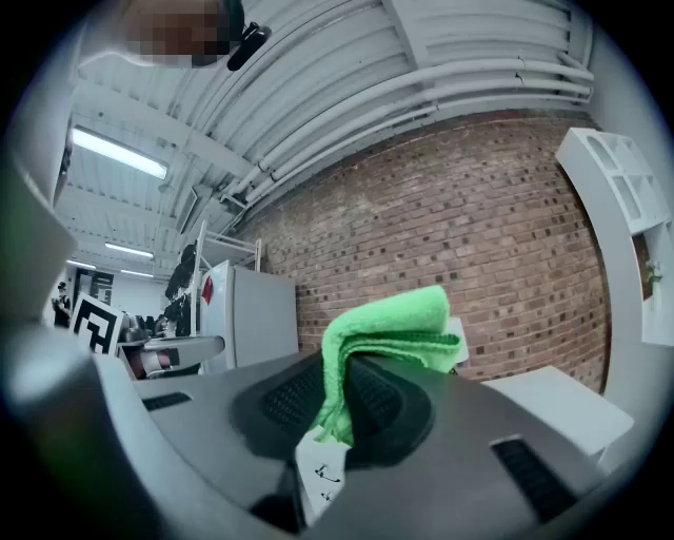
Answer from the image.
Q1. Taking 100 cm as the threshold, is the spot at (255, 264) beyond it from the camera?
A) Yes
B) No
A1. A

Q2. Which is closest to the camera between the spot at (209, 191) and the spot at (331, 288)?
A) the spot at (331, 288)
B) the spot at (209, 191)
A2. A

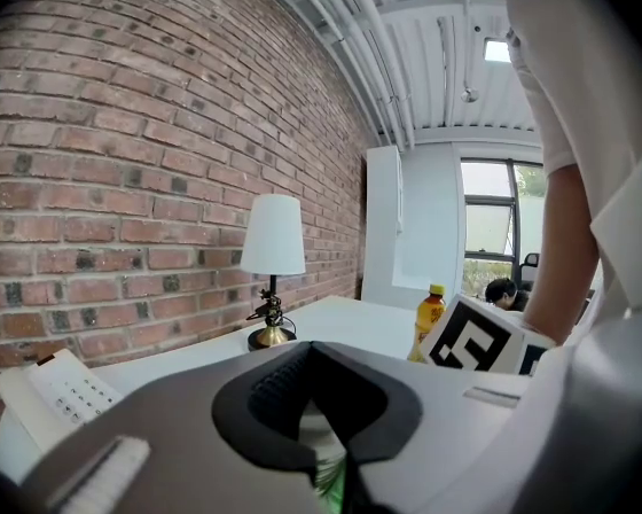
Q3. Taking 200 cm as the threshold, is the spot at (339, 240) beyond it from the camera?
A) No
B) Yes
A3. A

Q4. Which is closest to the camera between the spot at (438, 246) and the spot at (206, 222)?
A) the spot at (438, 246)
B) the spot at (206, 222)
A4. B

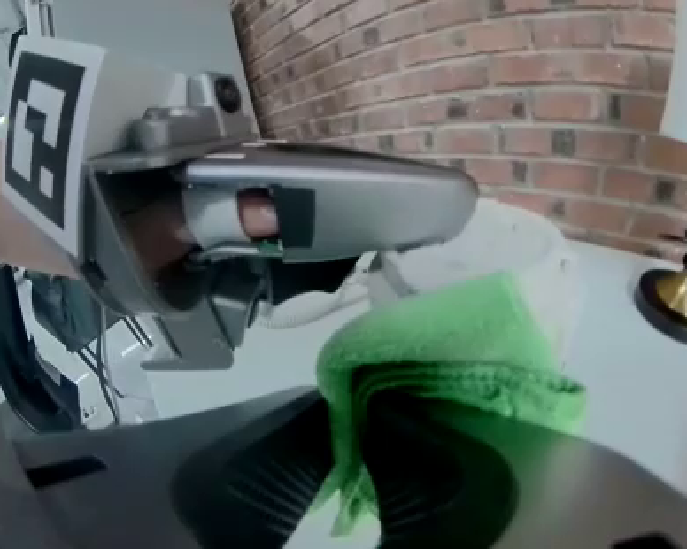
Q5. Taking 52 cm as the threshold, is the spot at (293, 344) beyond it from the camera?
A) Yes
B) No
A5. B

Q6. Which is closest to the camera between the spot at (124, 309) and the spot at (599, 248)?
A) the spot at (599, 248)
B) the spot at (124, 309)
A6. B

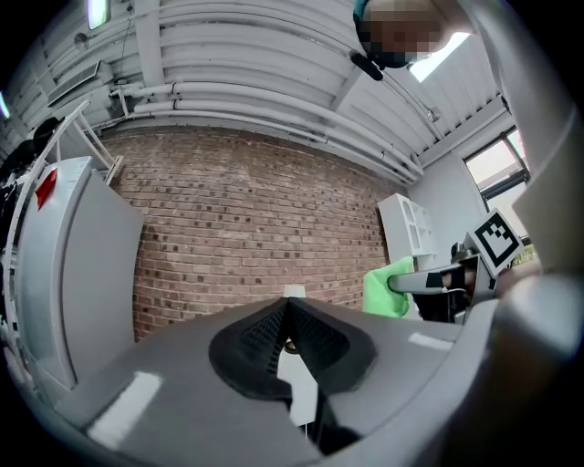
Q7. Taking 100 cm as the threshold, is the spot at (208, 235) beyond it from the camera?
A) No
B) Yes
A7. A

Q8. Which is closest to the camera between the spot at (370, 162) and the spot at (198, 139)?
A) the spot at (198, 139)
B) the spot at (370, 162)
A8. A

